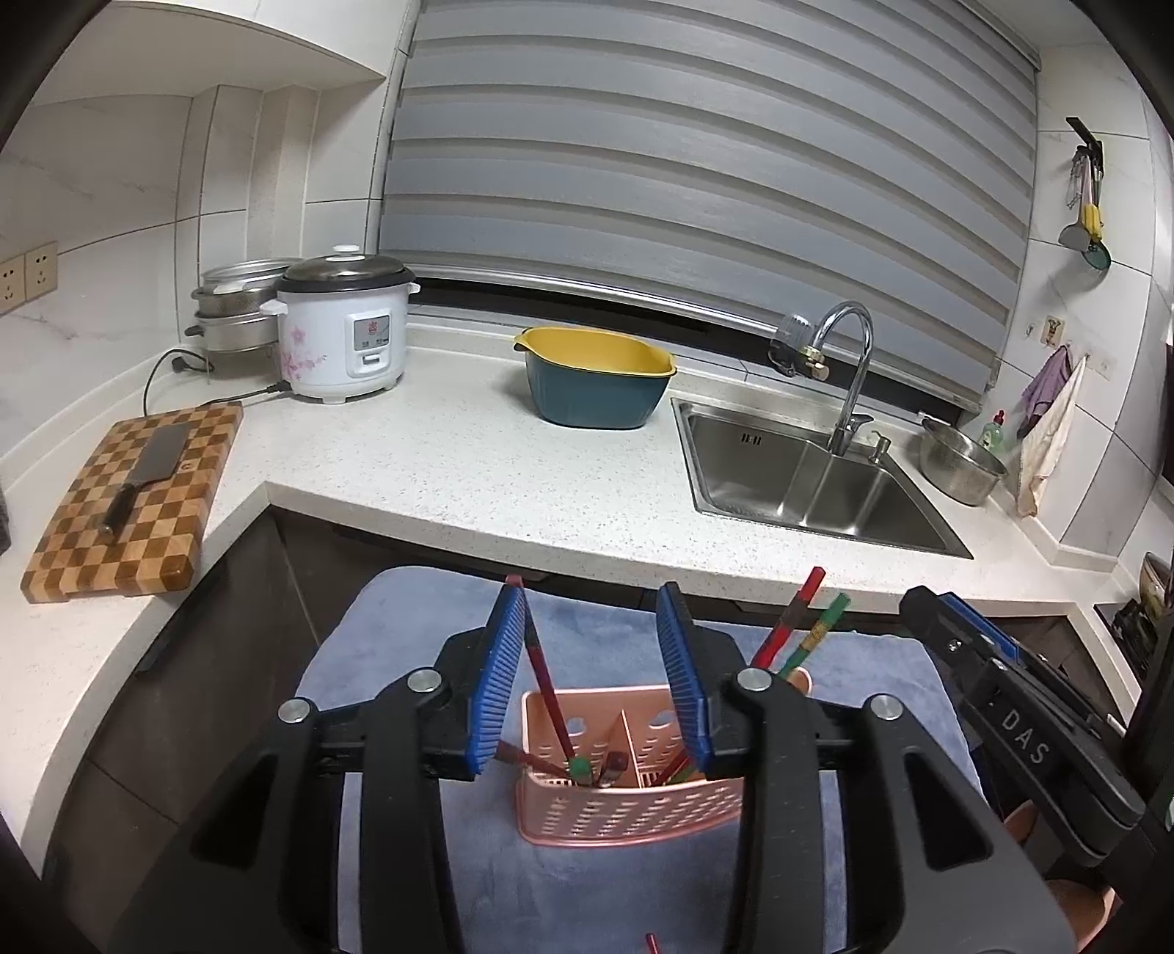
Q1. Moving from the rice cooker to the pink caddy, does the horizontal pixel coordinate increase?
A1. Yes.

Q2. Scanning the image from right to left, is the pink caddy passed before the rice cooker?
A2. Yes.

